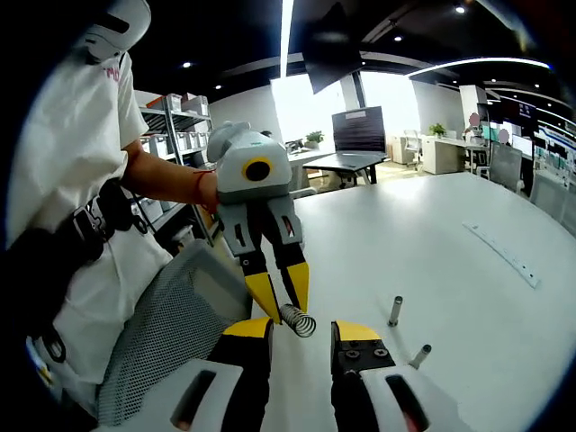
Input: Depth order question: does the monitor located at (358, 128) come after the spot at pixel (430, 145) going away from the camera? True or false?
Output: false
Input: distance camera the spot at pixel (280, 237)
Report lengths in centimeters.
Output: ~18.4 cm
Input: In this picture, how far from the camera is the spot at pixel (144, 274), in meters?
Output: ~0.196 m
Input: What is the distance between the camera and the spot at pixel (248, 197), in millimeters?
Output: ~190 mm
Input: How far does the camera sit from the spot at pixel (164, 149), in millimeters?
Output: ~1445 mm
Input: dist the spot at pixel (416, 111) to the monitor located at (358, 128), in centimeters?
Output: ~435.3 cm
